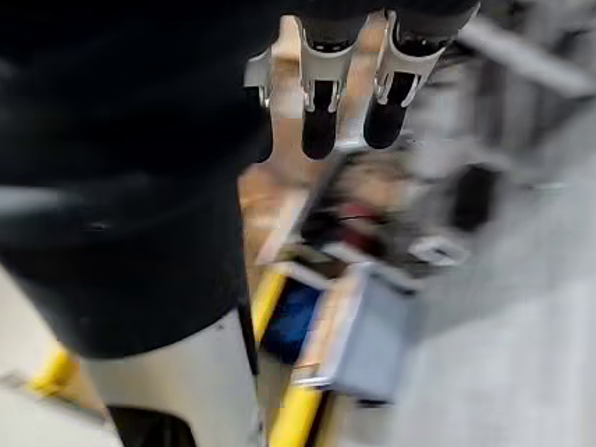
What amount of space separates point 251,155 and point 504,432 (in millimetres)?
1112

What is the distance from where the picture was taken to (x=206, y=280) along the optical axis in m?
0.062

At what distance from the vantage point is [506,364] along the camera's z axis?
3.360ft

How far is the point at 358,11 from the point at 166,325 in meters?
0.057

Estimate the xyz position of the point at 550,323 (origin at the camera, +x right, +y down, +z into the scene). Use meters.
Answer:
(0.562, 0.224, 0.941)

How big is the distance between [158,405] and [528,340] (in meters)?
1.100

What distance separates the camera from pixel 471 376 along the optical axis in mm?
1135

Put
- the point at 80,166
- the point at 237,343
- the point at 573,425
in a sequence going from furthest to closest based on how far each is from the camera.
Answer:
the point at 573,425 → the point at 237,343 → the point at 80,166

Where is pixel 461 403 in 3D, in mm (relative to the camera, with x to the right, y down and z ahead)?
(439, 484, 1132)

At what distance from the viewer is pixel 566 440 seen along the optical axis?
0.801 m

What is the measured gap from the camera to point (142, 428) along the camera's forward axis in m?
0.070

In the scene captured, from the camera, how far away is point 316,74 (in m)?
0.136

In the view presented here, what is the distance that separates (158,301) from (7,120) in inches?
1.16

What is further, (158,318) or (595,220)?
(595,220)

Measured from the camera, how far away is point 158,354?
6.4 centimetres

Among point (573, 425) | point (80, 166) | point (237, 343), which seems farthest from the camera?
point (573, 425)

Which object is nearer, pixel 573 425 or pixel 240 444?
pixel 240 444

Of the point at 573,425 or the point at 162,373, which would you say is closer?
the point at 162,373

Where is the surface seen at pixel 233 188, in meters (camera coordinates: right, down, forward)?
(-0.009, -0.005, 0.061)

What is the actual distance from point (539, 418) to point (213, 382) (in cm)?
102.5

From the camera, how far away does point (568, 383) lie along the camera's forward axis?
84.4 centimetres

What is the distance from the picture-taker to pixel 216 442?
0.075 m
